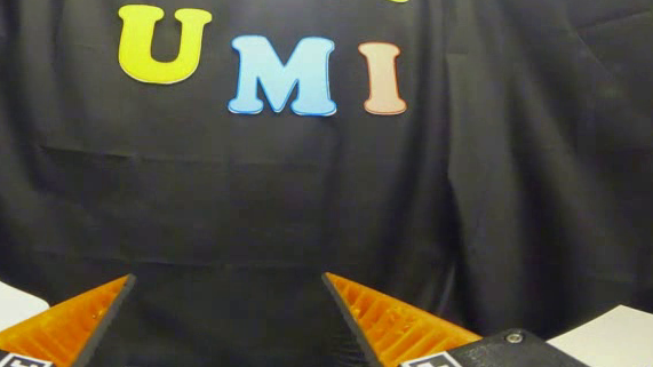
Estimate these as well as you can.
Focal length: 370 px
Work out which of the point at column 524, row 122 and the point at column 371, row 202 is closer to the camera.
the point at column 524, row 122
The point at column 6, row 69 to the point at column 181, row 148, how far?
69.4 centimetres
What is the direct line distance between the point at column 415, row 62 and the point at column 530, row 145?
59.7 centimetres
In three-dimensional space, how far apart are the point at column 371, row 202 and the point at column 183, row 245?
64.7 centimetres
ok so the point at column 530, row 145 and the point at column 415, row 62, which one is further away from the camera in this shot
the point at column 415, row 62
Guess how far the point at column 181, row 148 is from the lens.
111.1 centimetres
